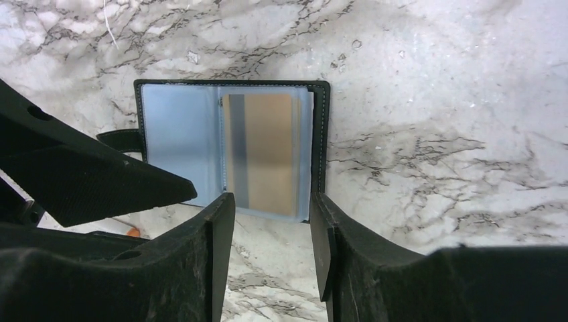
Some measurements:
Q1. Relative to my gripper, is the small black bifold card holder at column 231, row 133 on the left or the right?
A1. left

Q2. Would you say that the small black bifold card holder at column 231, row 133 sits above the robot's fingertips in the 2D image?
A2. yes

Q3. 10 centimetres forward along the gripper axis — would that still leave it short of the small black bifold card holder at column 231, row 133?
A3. no

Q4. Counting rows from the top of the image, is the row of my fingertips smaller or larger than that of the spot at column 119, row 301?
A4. smaller

